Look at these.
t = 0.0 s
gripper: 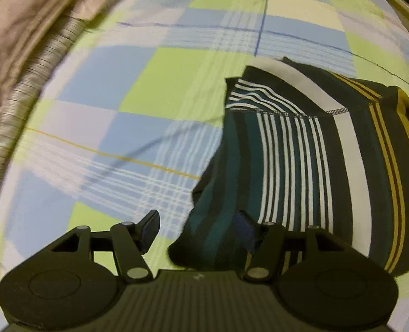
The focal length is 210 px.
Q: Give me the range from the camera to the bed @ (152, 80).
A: ~267 mm
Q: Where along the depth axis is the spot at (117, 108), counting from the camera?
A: ~261 mm
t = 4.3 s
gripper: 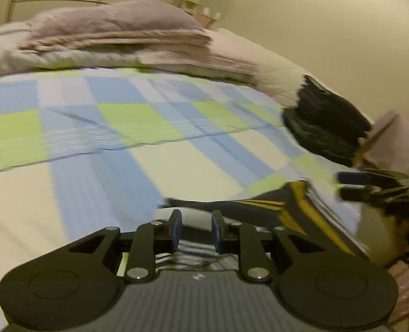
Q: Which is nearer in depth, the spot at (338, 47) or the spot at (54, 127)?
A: The spot at (54, 127)
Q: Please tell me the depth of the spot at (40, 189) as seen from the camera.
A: ~201 mm
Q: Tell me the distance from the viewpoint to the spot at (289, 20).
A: ~1136 mm
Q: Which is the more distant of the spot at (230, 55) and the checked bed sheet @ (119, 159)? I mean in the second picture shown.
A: The spot at (230, 55)
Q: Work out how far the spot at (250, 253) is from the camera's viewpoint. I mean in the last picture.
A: ~73 mm
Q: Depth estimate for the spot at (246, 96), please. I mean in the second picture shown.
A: ~923 mm
